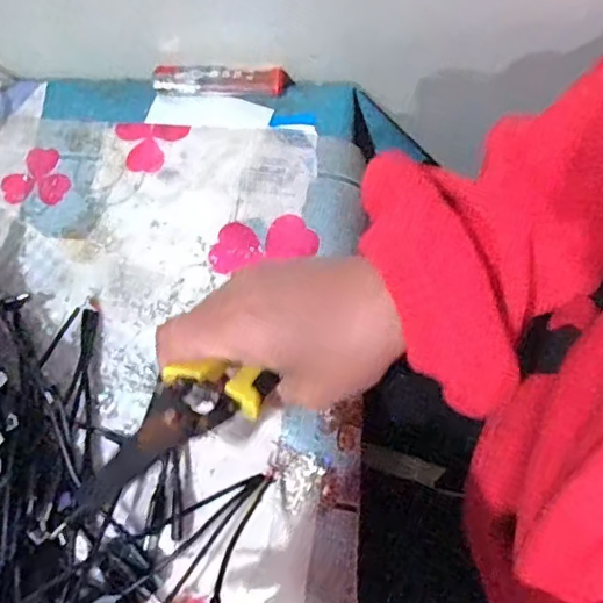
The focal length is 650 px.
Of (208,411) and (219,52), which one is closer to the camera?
(208,411)

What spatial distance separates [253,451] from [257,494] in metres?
0.022

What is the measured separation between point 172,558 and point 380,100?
0.315 metres

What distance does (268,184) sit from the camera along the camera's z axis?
0.402 meters

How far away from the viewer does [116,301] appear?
38.6 cm

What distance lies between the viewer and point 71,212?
1.334 ft

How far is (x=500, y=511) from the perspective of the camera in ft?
1.216

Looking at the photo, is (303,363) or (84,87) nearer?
(303,363)

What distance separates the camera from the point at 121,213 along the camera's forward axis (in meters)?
0.403

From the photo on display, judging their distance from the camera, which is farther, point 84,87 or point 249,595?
point 84,87

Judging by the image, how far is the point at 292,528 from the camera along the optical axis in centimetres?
34.3

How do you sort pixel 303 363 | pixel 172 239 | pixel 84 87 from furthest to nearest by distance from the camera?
pixel 84 87
pixel 172 239
pixel 303 363

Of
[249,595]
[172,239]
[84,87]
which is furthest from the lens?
[84,87]

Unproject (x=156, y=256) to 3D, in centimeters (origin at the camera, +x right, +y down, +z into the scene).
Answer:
(-8.7, -2.7, 39.3)

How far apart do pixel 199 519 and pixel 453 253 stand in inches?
7.59

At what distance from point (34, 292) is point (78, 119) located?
0.391ft

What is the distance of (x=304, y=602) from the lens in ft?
1.084

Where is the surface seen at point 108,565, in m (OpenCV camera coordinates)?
(-0.098, 0.134, 0.339)

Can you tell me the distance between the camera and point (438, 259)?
27.0cm

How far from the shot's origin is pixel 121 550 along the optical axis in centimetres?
33.9

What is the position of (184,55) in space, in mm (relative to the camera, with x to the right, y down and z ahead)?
(-78, -164, 432)

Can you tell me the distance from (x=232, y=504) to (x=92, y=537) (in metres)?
0.072

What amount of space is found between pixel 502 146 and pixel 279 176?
0.145 meters
